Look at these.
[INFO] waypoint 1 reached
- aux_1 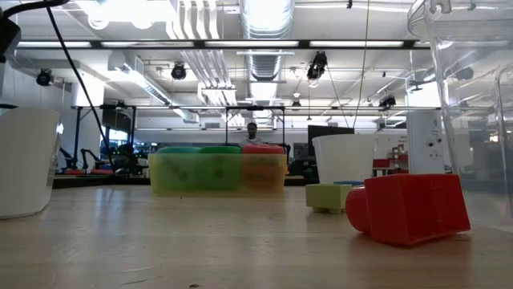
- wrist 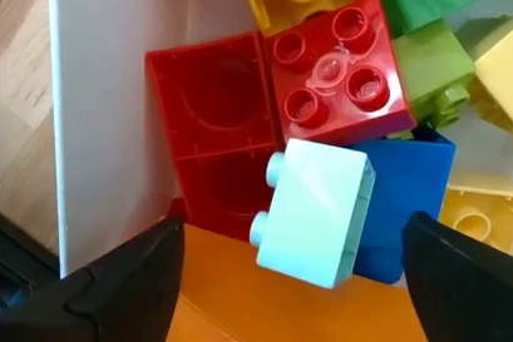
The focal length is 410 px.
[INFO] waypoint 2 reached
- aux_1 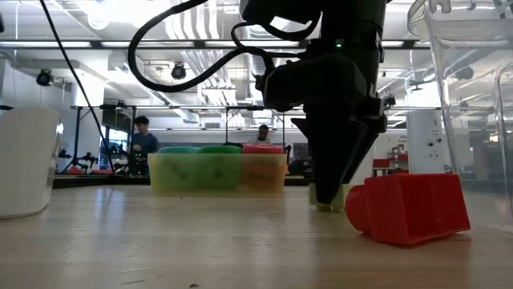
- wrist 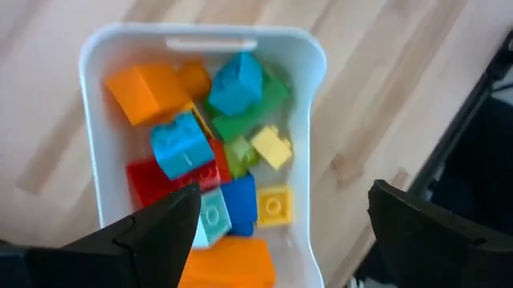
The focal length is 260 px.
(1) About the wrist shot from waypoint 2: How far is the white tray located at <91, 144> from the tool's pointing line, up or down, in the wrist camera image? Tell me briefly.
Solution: Just 0.9 centimetres up.
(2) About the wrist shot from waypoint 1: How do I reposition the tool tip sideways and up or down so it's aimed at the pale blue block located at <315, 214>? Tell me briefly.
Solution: Jog 0.4 centimetres to the right and 1.2 centimetres up.
